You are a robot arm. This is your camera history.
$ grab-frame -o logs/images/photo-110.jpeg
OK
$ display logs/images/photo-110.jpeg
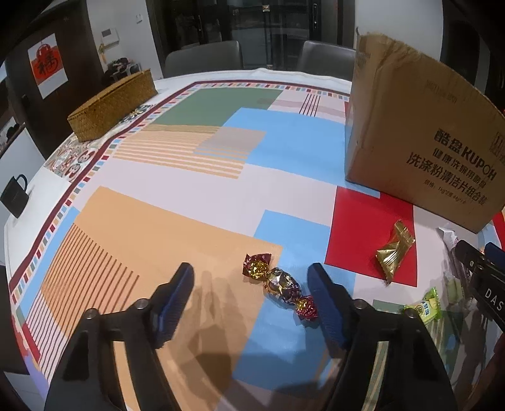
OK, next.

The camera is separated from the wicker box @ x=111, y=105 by 0.332 meters.
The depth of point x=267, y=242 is 0.156 meters.
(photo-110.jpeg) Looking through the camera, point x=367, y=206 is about 0.167 meters away.
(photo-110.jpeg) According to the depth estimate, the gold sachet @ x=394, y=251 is 0.126 meters from the camera.
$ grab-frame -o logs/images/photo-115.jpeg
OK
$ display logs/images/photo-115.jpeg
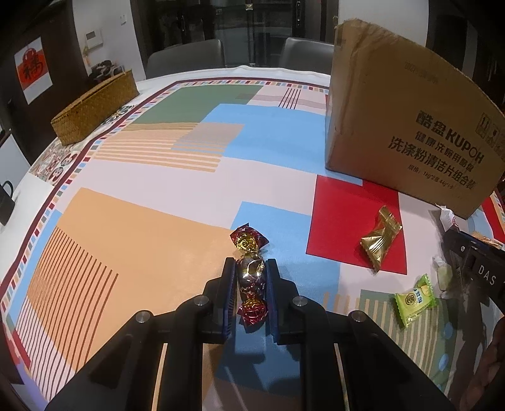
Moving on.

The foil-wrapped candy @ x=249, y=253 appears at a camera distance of 0.118 meters.
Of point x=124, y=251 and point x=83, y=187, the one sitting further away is point x=83, y=187.
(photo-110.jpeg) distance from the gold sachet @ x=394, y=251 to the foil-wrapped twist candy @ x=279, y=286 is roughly 0.102 meters
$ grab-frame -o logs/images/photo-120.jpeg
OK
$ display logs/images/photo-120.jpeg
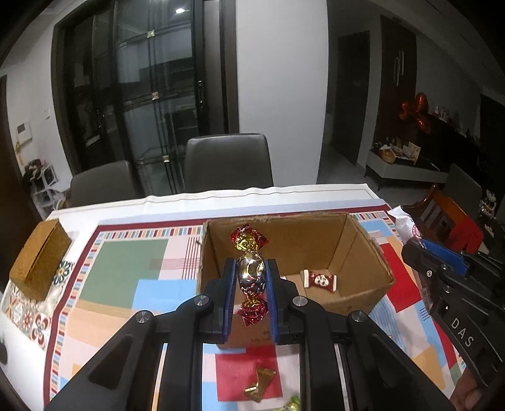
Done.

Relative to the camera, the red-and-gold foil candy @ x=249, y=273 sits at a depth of 0.107 meters.
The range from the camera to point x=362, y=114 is 2.100 meters.
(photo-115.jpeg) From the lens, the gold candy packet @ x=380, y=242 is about 0.128 meters away.
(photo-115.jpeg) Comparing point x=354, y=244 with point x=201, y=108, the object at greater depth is point x=201, y=108.
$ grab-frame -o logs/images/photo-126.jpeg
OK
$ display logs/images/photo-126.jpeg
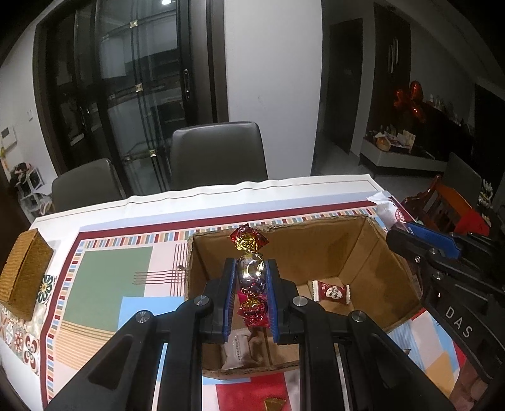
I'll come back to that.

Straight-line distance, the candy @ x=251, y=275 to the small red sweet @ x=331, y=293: 0.223 meters.
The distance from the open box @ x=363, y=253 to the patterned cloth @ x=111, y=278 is 0.469 meters.
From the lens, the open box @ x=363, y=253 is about 0.244 meters away.
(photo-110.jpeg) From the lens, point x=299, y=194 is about 0.182 meters away.
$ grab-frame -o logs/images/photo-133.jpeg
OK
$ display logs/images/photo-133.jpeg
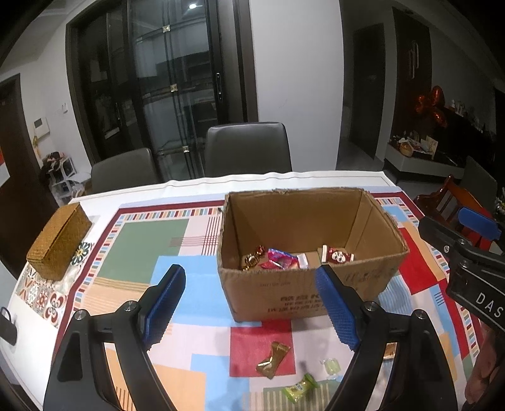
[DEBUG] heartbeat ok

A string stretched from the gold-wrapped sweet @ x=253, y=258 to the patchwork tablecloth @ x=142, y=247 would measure 0.280 meters.
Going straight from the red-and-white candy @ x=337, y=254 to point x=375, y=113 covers 2.826 meters.
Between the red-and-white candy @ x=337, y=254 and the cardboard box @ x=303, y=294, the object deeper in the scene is the red-and-white candy.
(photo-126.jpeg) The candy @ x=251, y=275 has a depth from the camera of 0.106 meters.
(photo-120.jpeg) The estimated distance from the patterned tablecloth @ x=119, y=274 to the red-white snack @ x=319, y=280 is 0.431 meters.
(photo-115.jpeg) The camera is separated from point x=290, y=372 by 0.091 meters.
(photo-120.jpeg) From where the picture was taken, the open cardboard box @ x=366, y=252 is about 0.246 meters away.
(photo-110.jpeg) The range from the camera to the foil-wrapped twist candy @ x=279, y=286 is 0.117 meters.
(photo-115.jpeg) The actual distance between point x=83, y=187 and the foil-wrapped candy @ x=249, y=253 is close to 0.263 meters.
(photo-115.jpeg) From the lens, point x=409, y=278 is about 0.117 meters away.
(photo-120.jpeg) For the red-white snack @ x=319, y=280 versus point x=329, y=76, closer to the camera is the red-white snack @ x=319, y=280.
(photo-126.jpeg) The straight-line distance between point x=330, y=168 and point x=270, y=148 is 1.198 meters.
